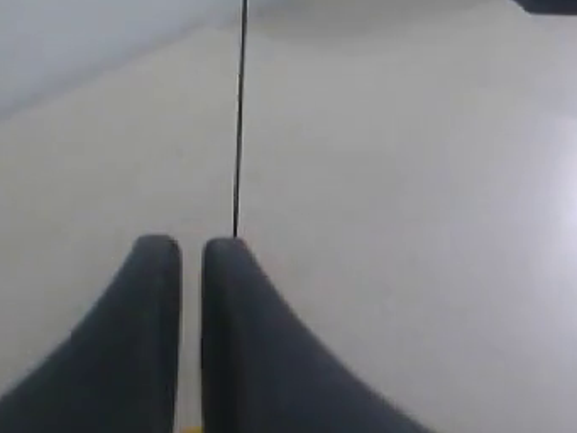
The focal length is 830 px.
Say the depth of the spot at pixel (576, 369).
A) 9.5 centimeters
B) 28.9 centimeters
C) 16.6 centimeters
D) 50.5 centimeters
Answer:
D
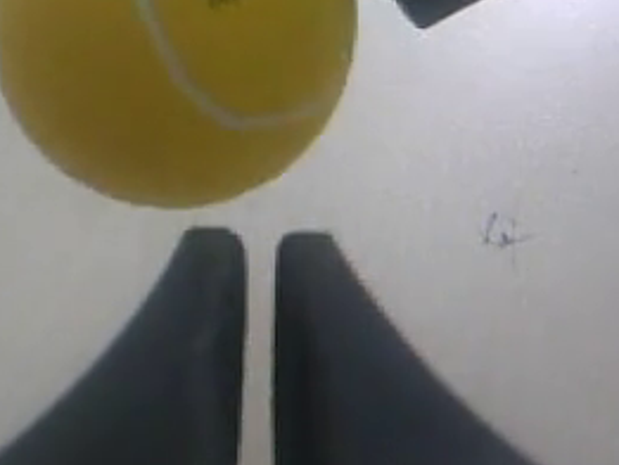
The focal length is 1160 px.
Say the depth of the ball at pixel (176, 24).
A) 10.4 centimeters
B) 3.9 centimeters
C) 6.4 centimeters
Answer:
A
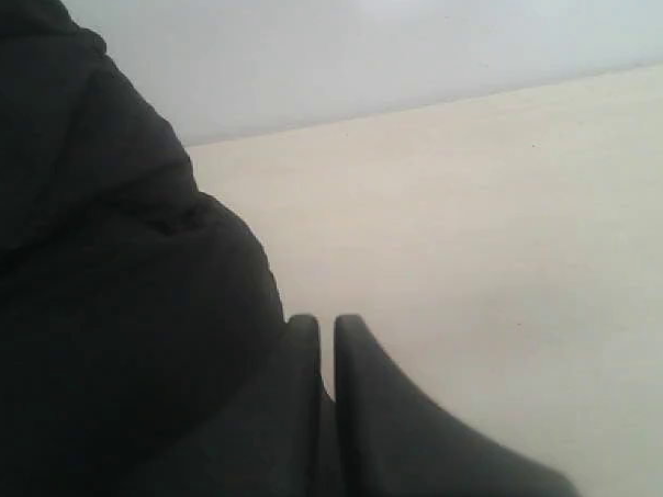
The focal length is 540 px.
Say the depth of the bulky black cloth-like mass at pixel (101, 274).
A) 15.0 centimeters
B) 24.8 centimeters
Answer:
A
